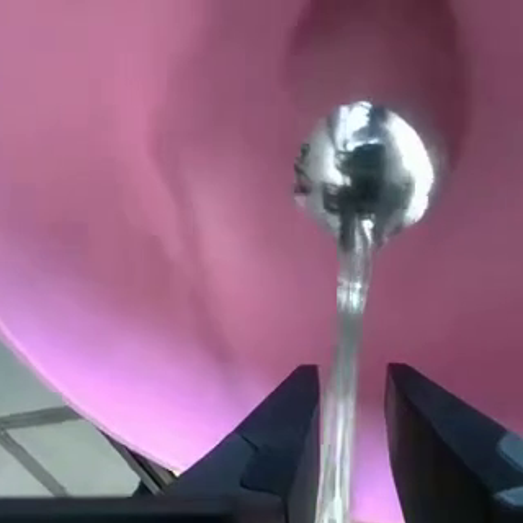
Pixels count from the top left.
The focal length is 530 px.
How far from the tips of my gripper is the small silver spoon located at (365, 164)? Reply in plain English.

Looks like 5.0 centimetres.

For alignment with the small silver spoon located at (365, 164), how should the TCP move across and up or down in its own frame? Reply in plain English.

The gripper should go 0.3 centimetres right and 4.1 centimetres up.

